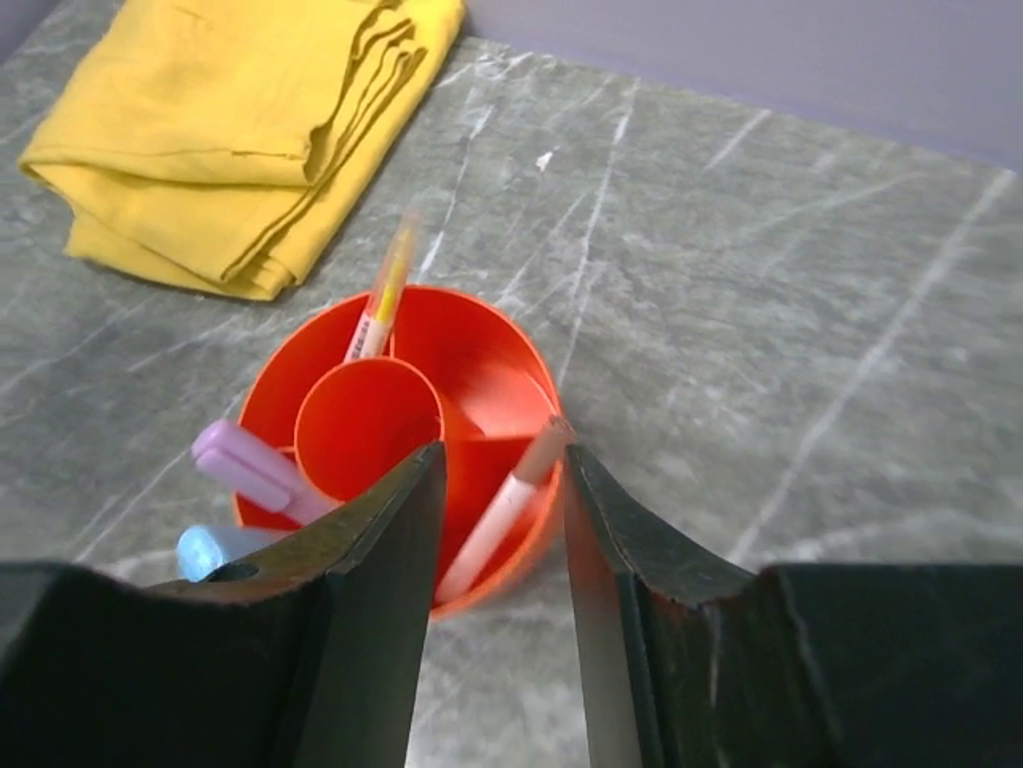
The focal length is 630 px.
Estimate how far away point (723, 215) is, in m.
0.396
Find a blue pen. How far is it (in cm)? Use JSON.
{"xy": [208, 548], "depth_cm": 21.5}
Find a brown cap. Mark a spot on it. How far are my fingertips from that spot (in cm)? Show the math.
Where the fingertips would meet: pixel (500, 458), depth ≈ 14.9 cm
Brown cap: pixel (541, 455), depth ≈ 25.4 cm
Ahead = object depth − fingertip depth = 25.4 − 14.9 = 10.5 cm
Right of the fingertips ≈ 1.3 cm
Down from the fingertips ≈ 1.2 cm
Straight-line distance = √(ahead² + right² + down²) = √(10.5² + 1.3² + 1.2²) = 10.6 cm
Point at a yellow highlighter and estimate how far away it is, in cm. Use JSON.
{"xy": [381, 308], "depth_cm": 27.6}
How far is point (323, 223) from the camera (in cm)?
42.0
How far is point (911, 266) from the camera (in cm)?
36.6
